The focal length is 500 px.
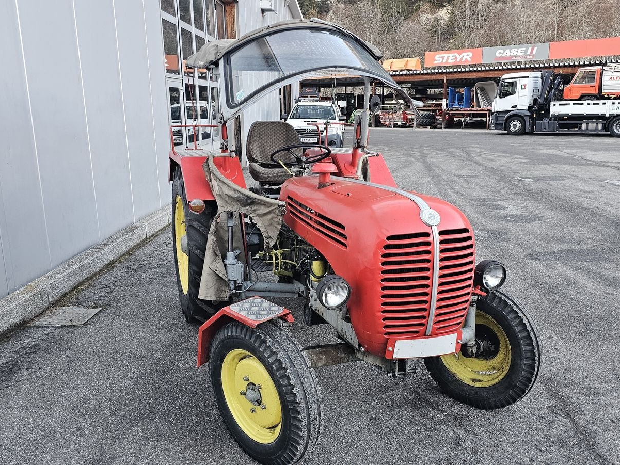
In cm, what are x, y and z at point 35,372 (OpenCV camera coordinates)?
(-163, 84, 300)

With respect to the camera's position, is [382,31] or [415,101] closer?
[415,101]

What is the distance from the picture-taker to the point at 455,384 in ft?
8.56

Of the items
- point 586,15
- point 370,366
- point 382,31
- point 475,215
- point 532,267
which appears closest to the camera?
point 370,366

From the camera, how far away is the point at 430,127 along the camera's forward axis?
29.5 metres

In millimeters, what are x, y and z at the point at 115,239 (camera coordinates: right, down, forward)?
(-2059, 77, 5318)

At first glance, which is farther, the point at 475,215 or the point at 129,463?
the point at 475,215

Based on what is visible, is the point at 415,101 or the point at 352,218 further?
the point at 415,101

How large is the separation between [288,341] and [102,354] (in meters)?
1.72

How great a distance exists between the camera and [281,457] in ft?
6.71

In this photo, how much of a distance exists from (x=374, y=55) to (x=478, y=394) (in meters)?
2.20

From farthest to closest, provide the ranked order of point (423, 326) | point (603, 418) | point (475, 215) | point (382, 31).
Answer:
point (382, 31), point (475, 215), point (603, 418), point (423, 326)

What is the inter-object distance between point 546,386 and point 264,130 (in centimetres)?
282

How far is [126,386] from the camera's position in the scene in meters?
2.83

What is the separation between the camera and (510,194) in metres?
8.55

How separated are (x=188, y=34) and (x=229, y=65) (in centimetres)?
619

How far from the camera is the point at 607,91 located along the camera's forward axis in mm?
20782

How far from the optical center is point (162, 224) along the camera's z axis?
663cm

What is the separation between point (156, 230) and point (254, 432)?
4.63 meters

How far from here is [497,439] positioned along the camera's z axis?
7.63 ft

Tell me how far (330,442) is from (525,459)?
2.87 feet

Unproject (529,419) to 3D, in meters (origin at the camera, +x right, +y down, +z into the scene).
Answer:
(1.10, 0.94, 2.47)

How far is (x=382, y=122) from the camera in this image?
31.2m
